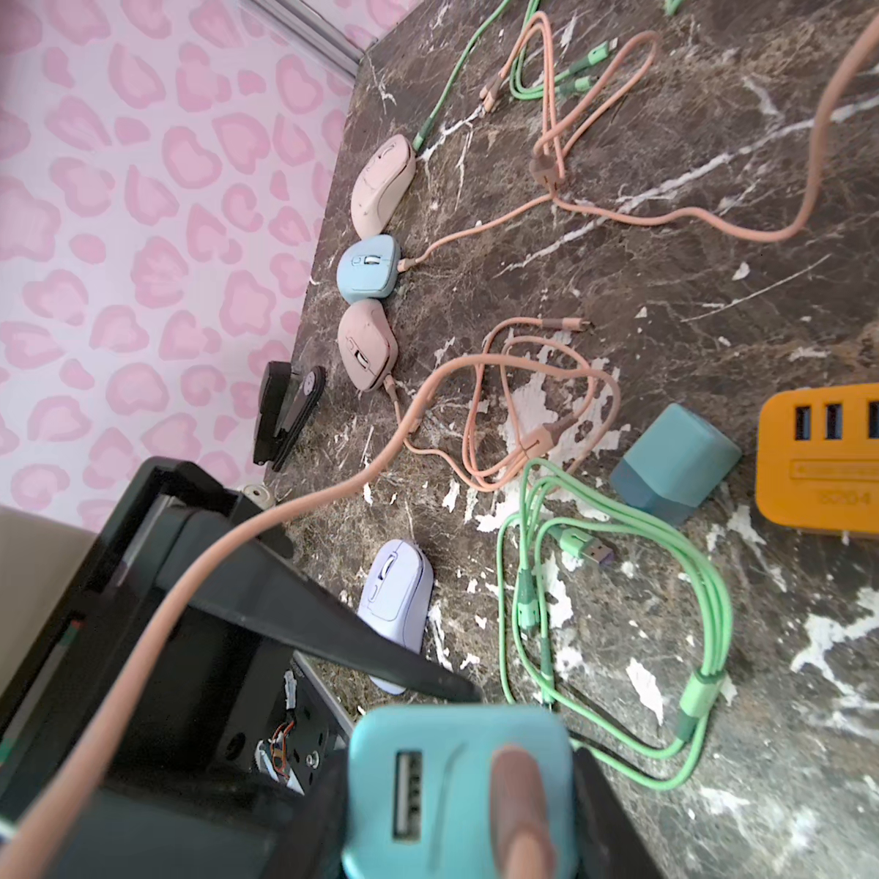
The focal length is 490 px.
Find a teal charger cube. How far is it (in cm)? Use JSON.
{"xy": [684, 455], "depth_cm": 20.9}
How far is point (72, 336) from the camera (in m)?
0.62
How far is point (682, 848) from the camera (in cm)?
22.0
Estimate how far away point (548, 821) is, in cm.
7.6
